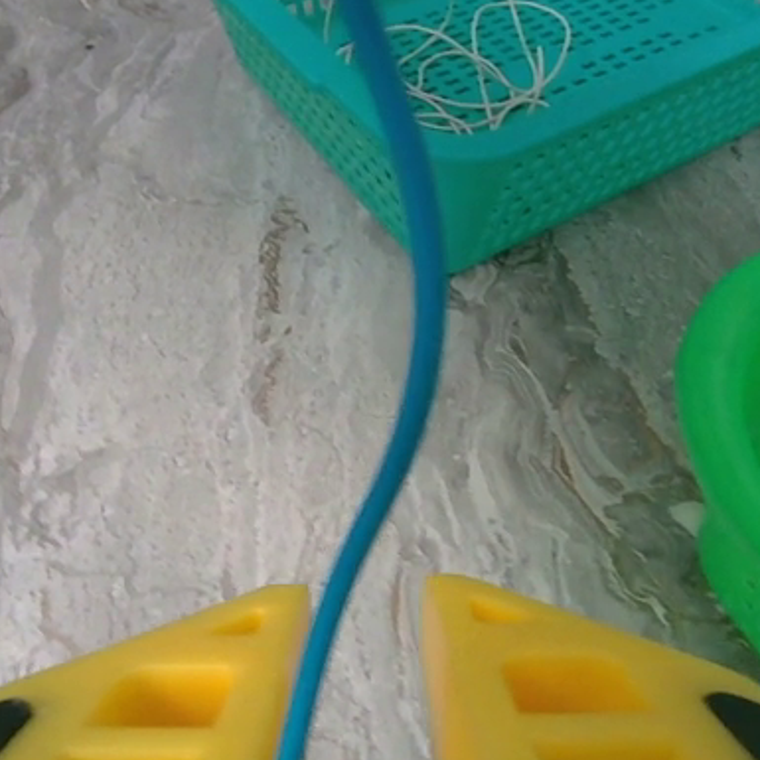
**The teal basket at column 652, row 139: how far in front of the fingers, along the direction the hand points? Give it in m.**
0.258 m

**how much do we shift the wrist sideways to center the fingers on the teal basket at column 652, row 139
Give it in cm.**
Right: 12.5 cm

